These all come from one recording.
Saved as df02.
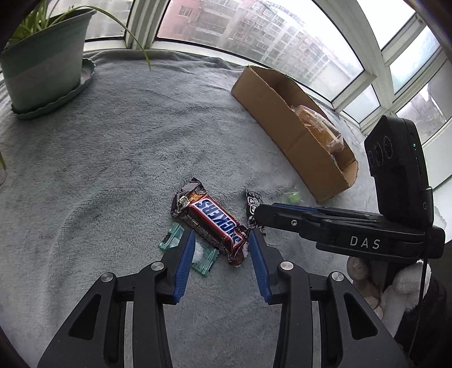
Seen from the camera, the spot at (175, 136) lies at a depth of 18.2 centimeters.
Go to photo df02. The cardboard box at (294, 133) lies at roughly 22.6 centimeters from the camera.
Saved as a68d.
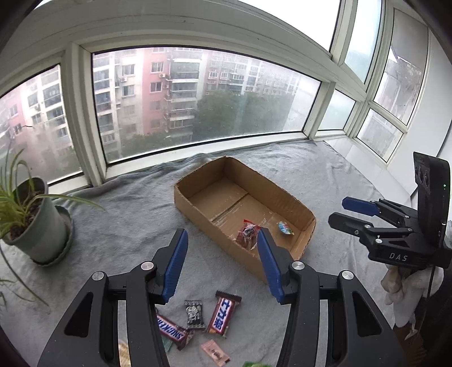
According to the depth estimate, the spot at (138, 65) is 26.3 centimeters from the camera.
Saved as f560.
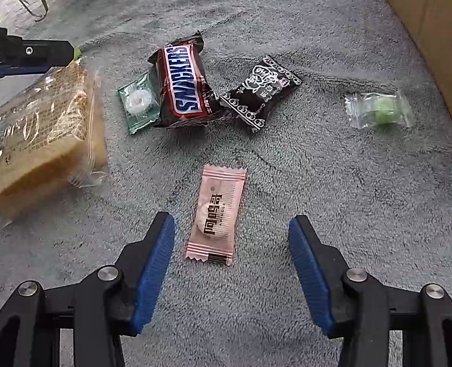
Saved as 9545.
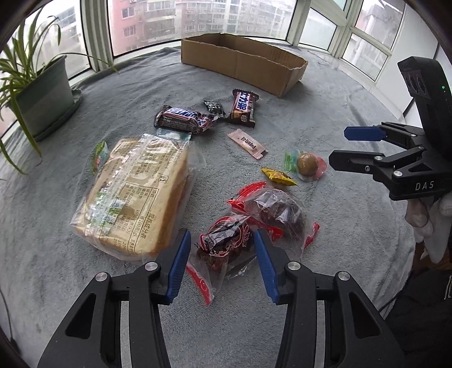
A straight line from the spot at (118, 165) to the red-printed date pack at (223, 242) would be 10.6 centimeters long.
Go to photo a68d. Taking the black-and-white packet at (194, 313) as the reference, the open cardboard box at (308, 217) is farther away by 12.8 centimeters.
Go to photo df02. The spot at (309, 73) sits 47.9 centimeters from the camera.
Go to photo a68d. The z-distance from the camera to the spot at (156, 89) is 32.7 centimeters.
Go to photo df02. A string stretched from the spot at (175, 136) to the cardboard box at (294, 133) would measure 16.2 centimeters.
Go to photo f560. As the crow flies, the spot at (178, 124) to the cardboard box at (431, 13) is 17.5 centimeters.
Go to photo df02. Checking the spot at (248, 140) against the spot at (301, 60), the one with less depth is the spot at (248, 140).
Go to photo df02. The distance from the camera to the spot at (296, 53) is 38.4 centimeters.
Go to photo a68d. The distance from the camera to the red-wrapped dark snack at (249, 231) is 29.7 centimeters.
